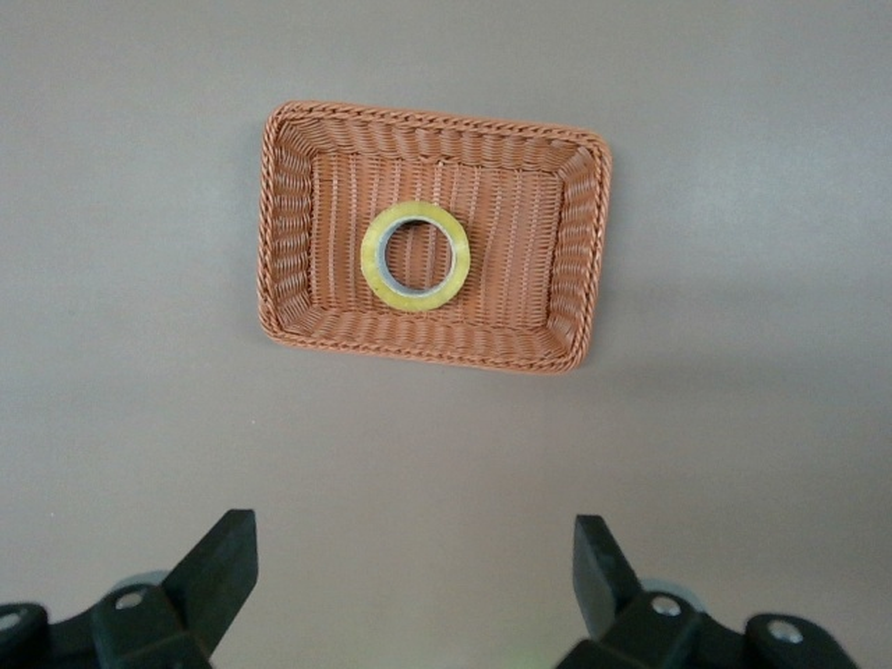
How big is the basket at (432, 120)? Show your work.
Actual size ≈ 35.2 cm
Opposite edges: (259, 219), (603, 255)
Apparent size = √((603 - 259)² + (255 - 219)²) = 346 px
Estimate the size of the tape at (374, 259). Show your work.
Actual size ≈ 11.3 cm
Opposite edges: (415, 201), (415, 311)
Apparent size = 311 - 201 = 110 px
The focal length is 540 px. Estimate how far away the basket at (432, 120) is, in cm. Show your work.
Depth = focal length · actual size / apparent size = 540 · 35.2 / 346 = 54.9 cm
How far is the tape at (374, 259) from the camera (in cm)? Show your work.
Depth = focal length · actual size / apparent size = 540 · 11.3 / 110 = 55.5 cm
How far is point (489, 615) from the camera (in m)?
0.683
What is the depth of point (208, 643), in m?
0.123
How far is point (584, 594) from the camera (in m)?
0.138
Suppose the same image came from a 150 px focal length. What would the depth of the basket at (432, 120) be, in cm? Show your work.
Depth = focal length · actual size / apparent size = 150 · 35.2 / 346 = 15.3 cm
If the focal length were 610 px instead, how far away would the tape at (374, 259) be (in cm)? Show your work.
Depth = focal length · actual size / apparent size = 610 · 11.3 / 110 = 62.7 cm
